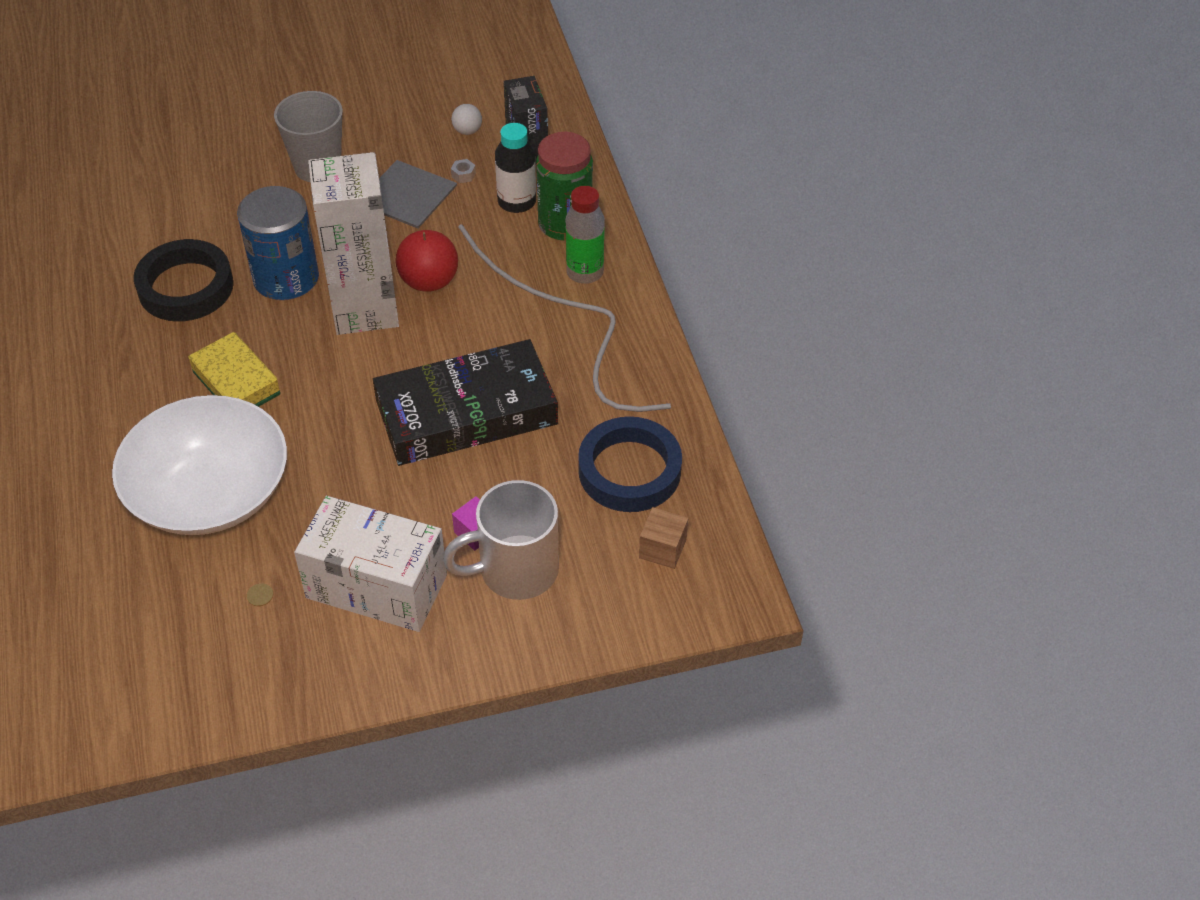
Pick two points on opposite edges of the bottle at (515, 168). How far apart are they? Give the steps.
Actual size ≈ 10.8 cm
Edges: (515, 123), (515, 212)
Size in the image = 212 - 123 = 89 px
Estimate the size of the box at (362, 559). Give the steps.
Actual size ≈ 13.8 cm
Edges: (300, 541), (441, 583)
Size in the image = √((441 - 300)² + (583 - 541)²) = 147 px
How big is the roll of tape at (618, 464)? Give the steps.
Actual size ≈ 10.4 cm
Edges: (578, 464), (681, 464)
Size in the image = 681 - 578 = 103 px
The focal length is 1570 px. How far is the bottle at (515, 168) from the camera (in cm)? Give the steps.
Distance = focal length · actual size / size in the image = 1570 · 10.8 / 89 = 190.5 cm
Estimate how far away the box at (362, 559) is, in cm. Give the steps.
Distance = focal length · actual size / size in the image = 1570 · 13.8 / 147 = 147.4 cm
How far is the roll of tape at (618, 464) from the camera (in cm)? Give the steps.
Distance = focal length · actual size / size in the image = 1570 · 10.4 / 103 = 158.5 cm
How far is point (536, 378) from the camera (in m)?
1.632
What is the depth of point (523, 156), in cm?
178.6
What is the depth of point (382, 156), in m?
1.904
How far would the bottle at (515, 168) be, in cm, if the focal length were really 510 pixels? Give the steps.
Distance = focal length · actual size / size in the image = 510 · 10.8 / 89 = 61.9 cm
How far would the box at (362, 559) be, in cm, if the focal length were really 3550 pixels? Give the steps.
Distance = focal length · actual size / size in the image = 3550 · 13.8 / 147 = 333.3 cm
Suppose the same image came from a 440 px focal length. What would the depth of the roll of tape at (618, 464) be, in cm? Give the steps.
Distance = focal length · actual size / size in the image = 440 · 10.4 / 103 = 44.4 cm
